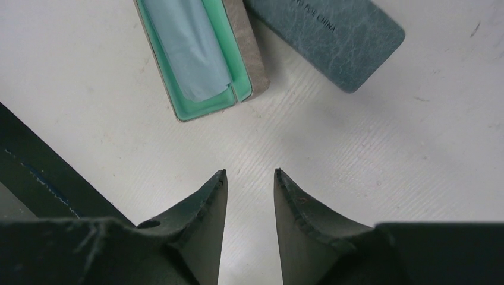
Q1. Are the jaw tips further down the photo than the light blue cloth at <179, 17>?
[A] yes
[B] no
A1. [A] yes

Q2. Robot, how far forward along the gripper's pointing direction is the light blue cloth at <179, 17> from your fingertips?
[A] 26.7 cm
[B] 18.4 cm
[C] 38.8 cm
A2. [B] 18.4 cm

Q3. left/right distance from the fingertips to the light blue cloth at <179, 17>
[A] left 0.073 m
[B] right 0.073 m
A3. [A] left 0.073 m

